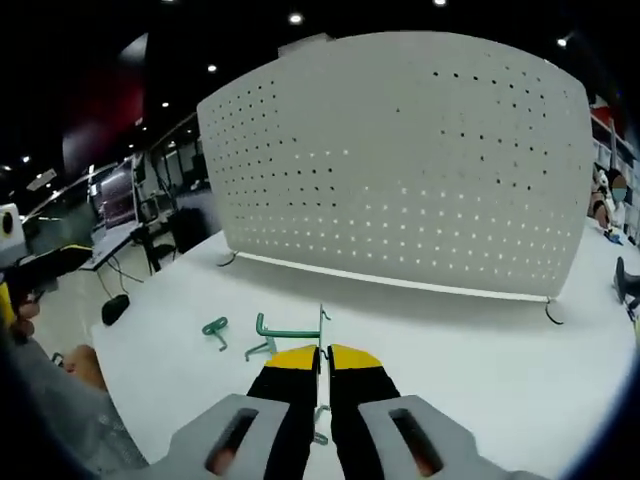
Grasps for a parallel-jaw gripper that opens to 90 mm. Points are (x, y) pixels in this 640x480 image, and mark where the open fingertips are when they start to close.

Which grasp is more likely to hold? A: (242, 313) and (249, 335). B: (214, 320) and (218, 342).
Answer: B

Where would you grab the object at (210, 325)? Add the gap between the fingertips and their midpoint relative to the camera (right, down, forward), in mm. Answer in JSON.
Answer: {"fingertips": [[211, 320], [224, 339]], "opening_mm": 53, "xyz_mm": [-156, 122, 268]}

